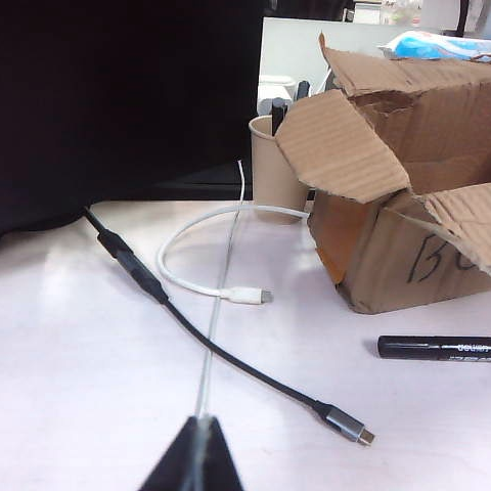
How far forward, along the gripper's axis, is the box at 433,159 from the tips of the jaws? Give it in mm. 314 millimetres.
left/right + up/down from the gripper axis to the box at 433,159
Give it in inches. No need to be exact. 6 inches to the right; 2 inches down.
